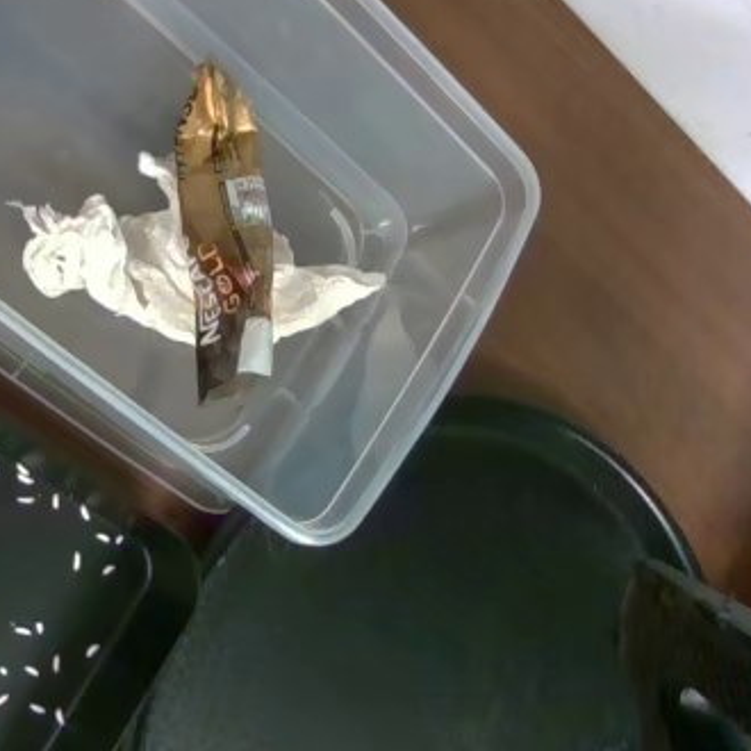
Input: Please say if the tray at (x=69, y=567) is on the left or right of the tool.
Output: left
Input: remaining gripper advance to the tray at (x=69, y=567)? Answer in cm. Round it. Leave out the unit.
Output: 17
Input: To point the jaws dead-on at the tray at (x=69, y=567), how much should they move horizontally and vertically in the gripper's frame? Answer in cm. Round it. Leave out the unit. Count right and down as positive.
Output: -8, 15
